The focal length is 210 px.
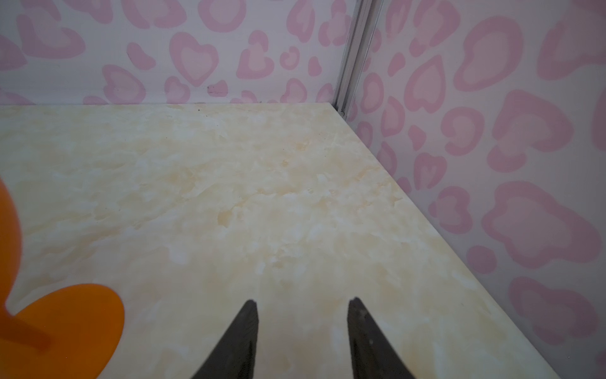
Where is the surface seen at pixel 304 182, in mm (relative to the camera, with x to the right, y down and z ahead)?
(5, -10, 280)

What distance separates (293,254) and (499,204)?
25.2 centimetres

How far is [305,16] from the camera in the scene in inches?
14.55

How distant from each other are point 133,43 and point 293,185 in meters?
0.319

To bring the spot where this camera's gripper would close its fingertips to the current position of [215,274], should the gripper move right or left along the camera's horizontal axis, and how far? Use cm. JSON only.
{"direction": "left", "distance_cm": 7.4}

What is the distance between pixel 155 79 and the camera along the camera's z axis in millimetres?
356

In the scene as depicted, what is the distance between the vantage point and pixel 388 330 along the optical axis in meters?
0.176

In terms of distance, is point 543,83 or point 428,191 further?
point 428,191

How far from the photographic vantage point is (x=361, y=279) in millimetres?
202

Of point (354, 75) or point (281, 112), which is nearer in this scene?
point (281, 112)

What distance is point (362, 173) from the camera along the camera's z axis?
0.312m

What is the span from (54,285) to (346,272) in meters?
0.236

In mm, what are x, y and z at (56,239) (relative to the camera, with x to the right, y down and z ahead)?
(-212, 39, 183)

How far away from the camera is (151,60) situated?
1.111 ft

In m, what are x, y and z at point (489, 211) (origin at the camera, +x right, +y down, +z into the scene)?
(0.234, 0.024, 0.263)

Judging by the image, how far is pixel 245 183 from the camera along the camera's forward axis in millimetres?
262

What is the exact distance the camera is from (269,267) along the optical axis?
19.6 centimetres

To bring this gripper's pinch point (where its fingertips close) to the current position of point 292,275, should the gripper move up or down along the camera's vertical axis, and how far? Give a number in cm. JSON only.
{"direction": "down", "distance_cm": 2.2}

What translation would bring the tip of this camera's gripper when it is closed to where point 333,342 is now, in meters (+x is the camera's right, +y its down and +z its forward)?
(0.026, 0.059, 0.070)

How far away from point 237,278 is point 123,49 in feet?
1.213

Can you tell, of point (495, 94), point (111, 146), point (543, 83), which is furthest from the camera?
point (111, 146)

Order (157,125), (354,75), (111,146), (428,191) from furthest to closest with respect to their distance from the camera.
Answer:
(354,75) → (428,191) → (157,125) → (111,146)

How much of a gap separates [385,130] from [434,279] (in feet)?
0.879

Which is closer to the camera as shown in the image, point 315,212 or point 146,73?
point 315,212

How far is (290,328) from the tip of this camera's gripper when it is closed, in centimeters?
8.8

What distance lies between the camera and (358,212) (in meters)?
0.259

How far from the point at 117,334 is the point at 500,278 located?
0.388 m
